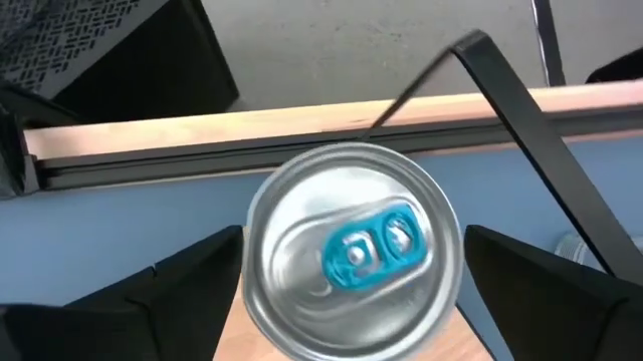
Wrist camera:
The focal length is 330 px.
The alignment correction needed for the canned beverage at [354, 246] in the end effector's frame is 0.0 inches left and 0.1 inches down.
